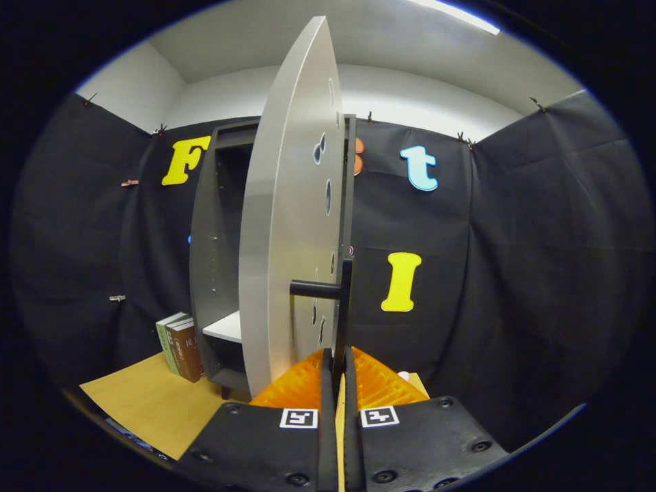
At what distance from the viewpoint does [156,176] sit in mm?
894

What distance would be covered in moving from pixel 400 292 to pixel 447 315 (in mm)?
308

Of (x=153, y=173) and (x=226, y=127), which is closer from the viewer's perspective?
(x=226, y=127)

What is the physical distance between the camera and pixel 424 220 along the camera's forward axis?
0.945 metres

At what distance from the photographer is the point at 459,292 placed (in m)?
0.955

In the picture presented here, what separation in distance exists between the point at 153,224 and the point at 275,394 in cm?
120.7

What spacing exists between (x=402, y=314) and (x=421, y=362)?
368mm

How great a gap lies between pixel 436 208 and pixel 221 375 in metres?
1.134

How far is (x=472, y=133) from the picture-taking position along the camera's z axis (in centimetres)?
99.7

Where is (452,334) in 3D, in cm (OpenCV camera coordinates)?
(65.2, 52.9, 96.4)

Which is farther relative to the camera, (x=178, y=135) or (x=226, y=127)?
(x=178, y=135)

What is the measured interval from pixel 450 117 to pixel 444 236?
869 millimetres

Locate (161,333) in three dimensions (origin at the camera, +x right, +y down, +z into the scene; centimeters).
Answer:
(-54.4, 31.4, 52.4)

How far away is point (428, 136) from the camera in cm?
94.2

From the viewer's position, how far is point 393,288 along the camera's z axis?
94.6 centimetres

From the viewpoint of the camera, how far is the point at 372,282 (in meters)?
0.944

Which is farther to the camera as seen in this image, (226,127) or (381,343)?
(381,343)

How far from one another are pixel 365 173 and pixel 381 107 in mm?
534

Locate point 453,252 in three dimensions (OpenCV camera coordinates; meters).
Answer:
(0.598, 0.030, 0.953)

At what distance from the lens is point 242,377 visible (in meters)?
0.511

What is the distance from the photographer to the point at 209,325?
502 millimetres
